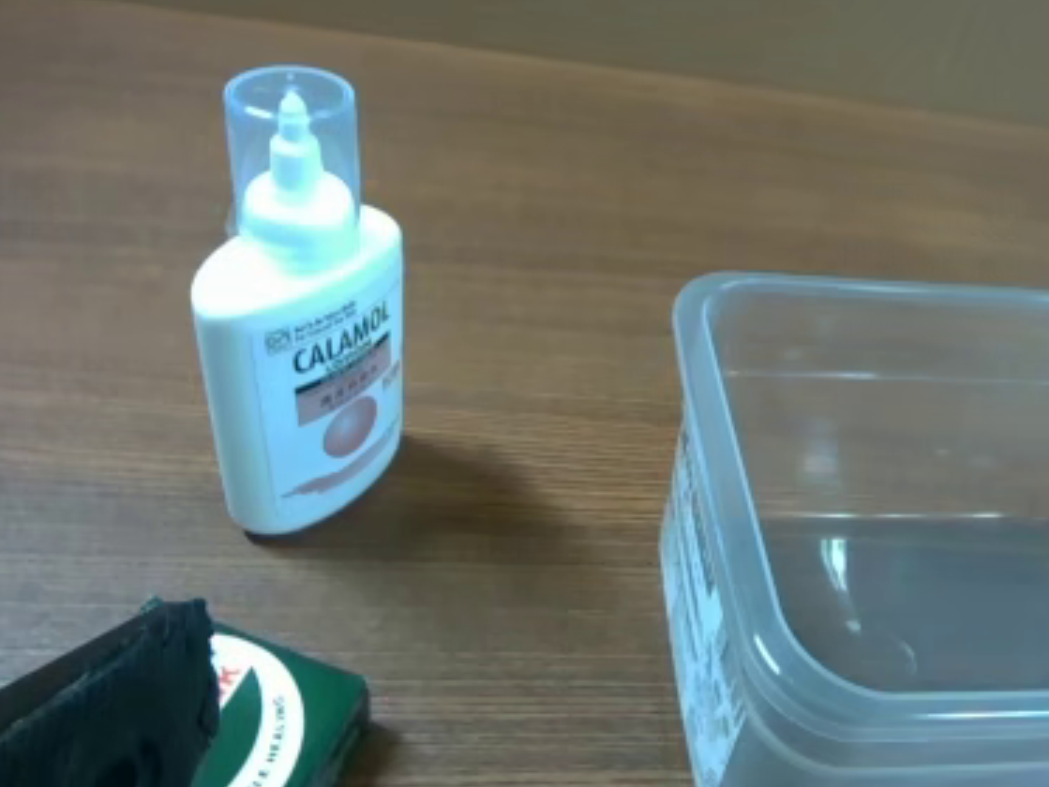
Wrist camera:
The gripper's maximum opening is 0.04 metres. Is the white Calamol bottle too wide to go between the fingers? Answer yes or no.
Yes
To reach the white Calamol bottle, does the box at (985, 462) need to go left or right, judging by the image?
Left
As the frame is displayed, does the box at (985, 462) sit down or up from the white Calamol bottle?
Down
